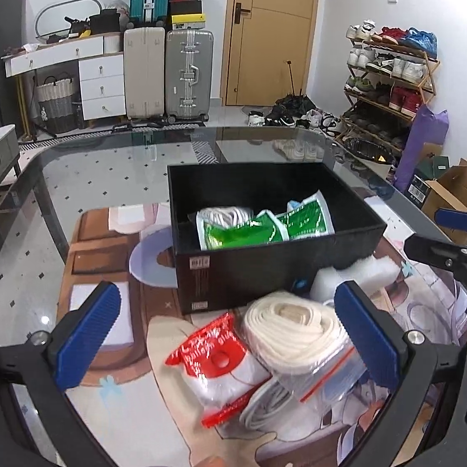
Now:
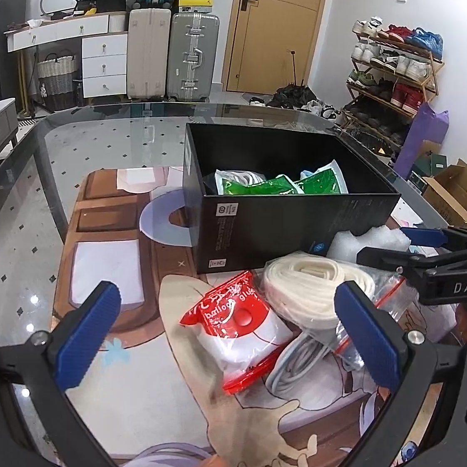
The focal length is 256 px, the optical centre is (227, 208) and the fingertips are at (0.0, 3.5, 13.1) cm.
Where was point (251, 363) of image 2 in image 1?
[228, 401]
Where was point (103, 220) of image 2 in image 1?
[96, 263]
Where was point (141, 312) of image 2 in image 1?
[131, 352]
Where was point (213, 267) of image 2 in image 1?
[196, 309]
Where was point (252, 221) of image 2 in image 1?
[229, 267]
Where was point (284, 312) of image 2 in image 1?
[259, 356]
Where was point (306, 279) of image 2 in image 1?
[282, 324]
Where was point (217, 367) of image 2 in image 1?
[198, 402]
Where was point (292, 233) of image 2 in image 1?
[273, 273]
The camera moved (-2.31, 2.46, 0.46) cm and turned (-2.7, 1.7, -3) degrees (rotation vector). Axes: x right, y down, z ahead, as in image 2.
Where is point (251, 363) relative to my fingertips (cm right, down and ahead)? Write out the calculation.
In image 1: (228, 401)
Lens distortion: too large to triangulate
Estimated depth ≈ 12.5 cm
Right of the camera ≈ 1.3 cm
Down from the camera ≈ 8.7 cm
From the fingertips = (right, down, depth) - fingertips = (1.3, 8.7, 12.5) - (0.0, 3.5, 13.1) = (1.3, 5.2, -0.6) cm
Between the fingers? no
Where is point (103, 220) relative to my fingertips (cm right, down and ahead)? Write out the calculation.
In image 1: (96, 263)
Lens distortion: too large to triangulate
Estimated depth ≈ 21.8 cm
Right of the camera ≈ -11.5 cm
Down from the camera ≈ 1.2 cm
From the fingertips = (right, down, depth) - fingertips = (-11.5, 1.2, 21.8) - (0.0, 3.5, 13.1) = (-11.5, -2.3, 8.7) cm
Between the fingers? no
